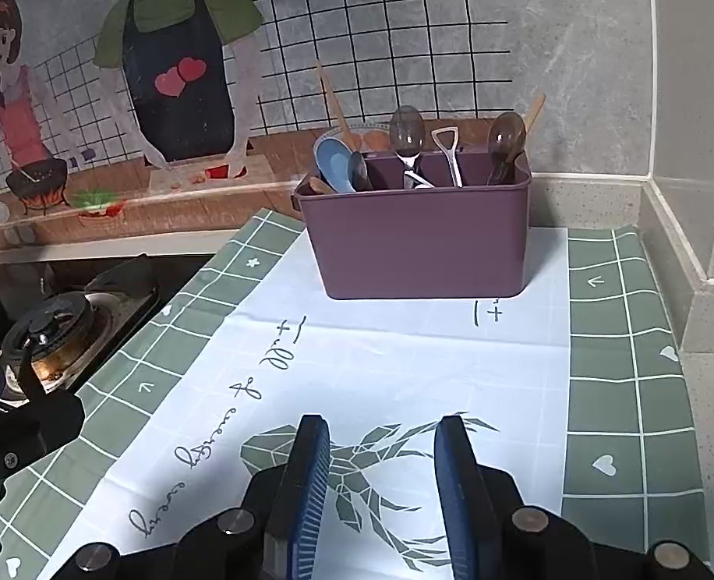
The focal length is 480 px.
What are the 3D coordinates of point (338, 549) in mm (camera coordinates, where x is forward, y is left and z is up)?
(235, 11, -141)

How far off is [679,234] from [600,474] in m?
0.23

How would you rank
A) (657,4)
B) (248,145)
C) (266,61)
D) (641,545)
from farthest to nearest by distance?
(248,145)
(266,61)
(657,4)
(641,545)

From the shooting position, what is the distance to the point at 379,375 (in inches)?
13.71

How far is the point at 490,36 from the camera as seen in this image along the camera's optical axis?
40.9 centimetres

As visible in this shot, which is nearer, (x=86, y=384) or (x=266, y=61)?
(x=86, y=384)

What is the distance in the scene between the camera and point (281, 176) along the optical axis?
0.57 metres

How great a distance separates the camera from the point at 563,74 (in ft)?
1.33

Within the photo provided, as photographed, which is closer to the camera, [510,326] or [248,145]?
[510,326]

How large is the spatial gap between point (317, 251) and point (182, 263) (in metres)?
0.23

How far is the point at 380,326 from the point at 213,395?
0.15 meters

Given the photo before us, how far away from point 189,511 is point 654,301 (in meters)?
0.38

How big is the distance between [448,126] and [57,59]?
0.58 meters

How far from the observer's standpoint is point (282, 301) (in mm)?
451

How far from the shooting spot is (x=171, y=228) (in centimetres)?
65.4

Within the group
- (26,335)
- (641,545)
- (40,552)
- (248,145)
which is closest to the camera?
(641,545)

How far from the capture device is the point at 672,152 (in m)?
0.35

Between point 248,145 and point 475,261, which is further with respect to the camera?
point 248,145

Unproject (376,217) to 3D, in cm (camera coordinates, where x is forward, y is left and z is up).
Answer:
(37.9, -1.5, 5.8)

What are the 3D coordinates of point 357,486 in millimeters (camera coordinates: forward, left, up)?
(270, 1, -117)

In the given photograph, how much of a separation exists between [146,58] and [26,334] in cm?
36.9

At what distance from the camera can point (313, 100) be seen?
0.51 m

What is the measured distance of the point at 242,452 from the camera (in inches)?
12.06
